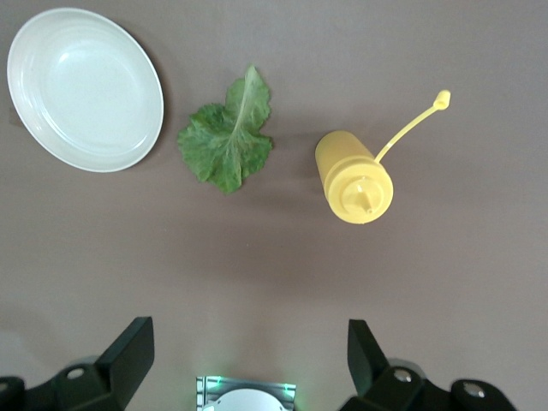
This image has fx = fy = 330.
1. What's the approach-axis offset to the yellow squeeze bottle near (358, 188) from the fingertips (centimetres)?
14.6cm from the fingertips.
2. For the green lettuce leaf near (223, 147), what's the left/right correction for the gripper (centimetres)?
From here, 5.7cm left.
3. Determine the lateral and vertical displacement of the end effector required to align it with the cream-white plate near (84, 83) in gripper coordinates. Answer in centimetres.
Move the gripper 24.0cm left and 19.0cm up.
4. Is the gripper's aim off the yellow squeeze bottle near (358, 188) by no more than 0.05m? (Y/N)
N
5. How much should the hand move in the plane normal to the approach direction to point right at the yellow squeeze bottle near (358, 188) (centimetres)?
The gripper should go 8.7cm right and 6.0cm up.
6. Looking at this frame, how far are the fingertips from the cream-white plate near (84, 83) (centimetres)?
About 42.6cm straight-line.
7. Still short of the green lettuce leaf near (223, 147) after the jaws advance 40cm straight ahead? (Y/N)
N
